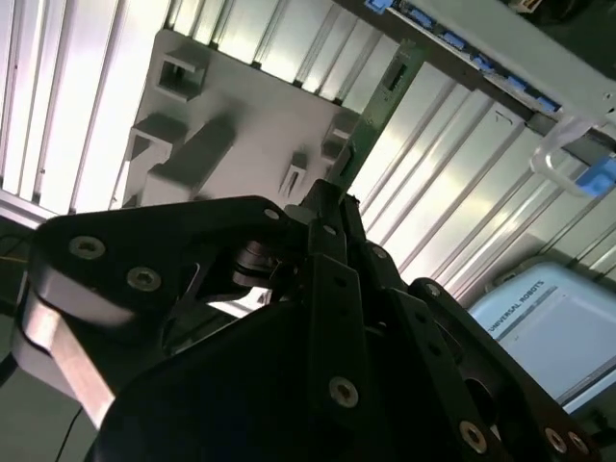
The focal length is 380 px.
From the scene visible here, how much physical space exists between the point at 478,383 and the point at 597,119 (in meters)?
0.156

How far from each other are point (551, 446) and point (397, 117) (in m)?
0.313

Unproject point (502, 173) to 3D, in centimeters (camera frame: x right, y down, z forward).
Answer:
(19.4, -5.4, 37.4)

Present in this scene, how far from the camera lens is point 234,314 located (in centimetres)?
48.5

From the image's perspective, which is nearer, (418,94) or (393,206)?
(418,94)

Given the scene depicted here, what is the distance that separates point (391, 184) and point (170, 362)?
348mm

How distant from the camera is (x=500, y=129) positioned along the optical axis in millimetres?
352

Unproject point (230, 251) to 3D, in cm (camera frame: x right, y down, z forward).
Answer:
(-2.1, 0.6, 10.6)

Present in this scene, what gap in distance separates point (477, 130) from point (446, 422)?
1.123 feet

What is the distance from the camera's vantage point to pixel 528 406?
8.5 centimetres

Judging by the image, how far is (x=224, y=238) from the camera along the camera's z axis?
98mm

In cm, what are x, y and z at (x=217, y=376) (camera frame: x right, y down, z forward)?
(-1.5, 2.5, 6.3)

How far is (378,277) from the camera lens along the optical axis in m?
0.113

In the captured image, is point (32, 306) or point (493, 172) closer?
point (32, 306)

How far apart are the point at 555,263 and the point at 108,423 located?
441 mm

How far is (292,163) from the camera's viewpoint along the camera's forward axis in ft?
1.173

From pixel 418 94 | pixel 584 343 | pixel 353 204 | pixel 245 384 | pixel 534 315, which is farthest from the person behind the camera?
pixel 584 343

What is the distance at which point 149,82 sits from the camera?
0.344 metres

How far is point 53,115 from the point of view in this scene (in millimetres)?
368

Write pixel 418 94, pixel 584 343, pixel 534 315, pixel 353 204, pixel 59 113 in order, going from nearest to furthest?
pixel 353 204, pixel 418 94, pixel 59 113, pixel 534 315, pixel 584 343

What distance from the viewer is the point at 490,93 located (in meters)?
0.329

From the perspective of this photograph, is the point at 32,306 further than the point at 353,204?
No
